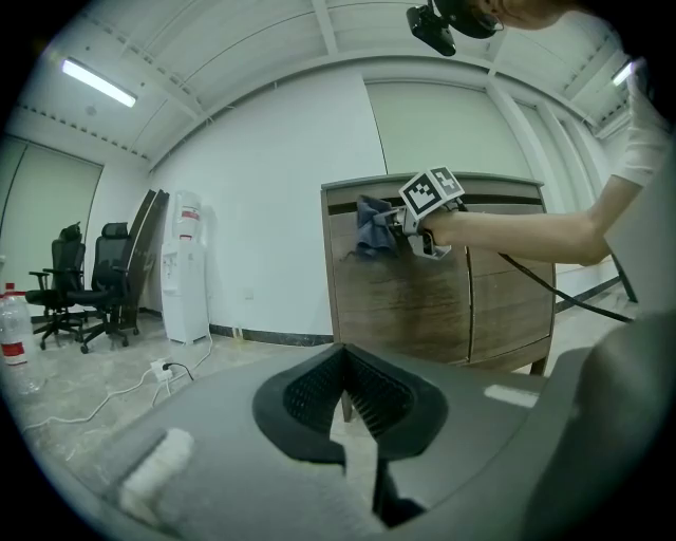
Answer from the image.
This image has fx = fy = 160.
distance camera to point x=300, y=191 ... 1.02 m
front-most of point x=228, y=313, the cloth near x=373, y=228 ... The cloth near x=373, y=228
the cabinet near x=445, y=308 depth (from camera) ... 0.36 m
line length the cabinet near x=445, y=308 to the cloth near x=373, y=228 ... 0.28 m
